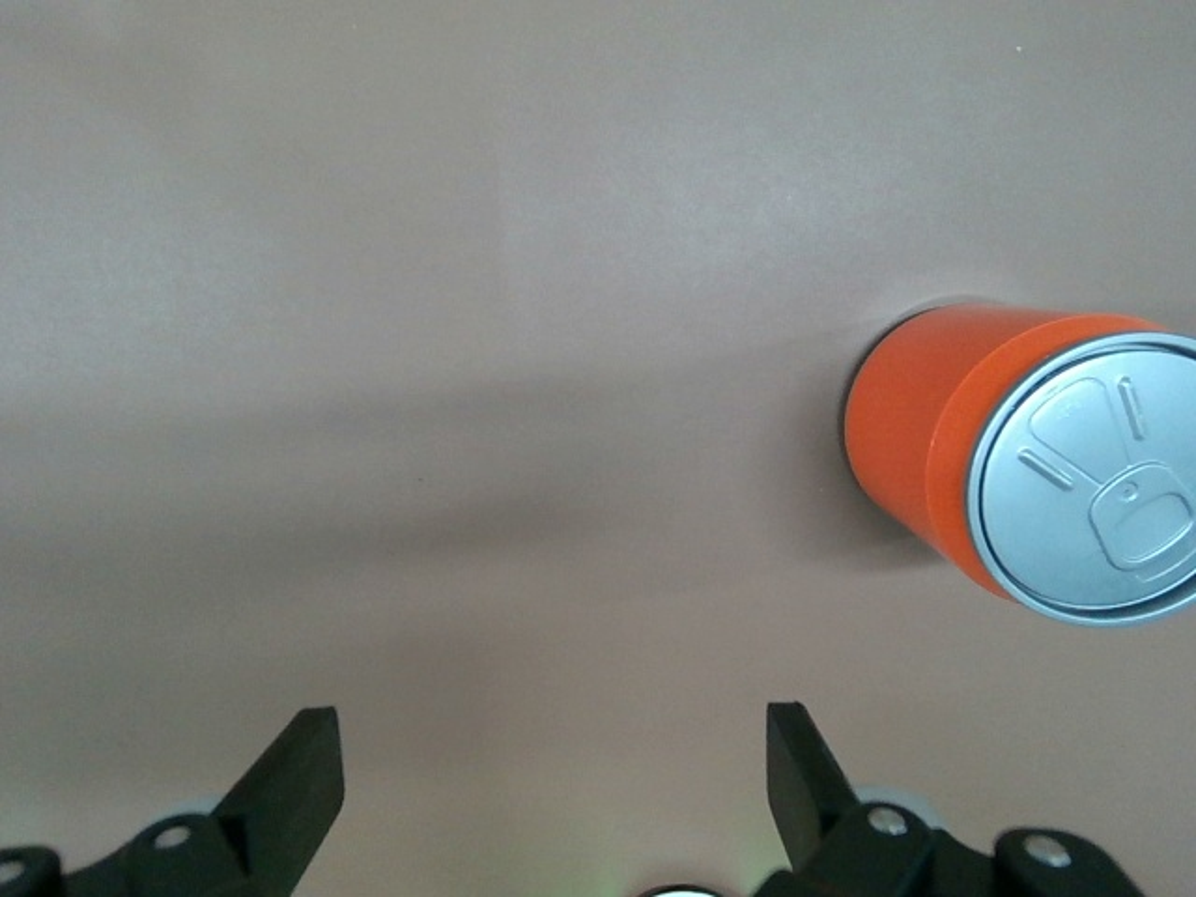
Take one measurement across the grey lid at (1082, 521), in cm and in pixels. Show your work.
Real size ≈ 15.8 cm
Opposite edges: (1082, 344), (1082, 621)
Apparent size = 621 - 344 = 277 px
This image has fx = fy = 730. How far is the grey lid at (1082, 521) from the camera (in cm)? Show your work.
Distance = focal length * real size / apparent size = 730 * 15.8 / 277 = 41.6 cm
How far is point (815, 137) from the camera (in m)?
0.538
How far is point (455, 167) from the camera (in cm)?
55.3
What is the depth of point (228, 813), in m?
0.116
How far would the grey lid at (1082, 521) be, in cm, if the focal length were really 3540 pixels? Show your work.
Distance = focal length * real size / apparent size = 3540 * 15.8 / 277 = 201.9 cm
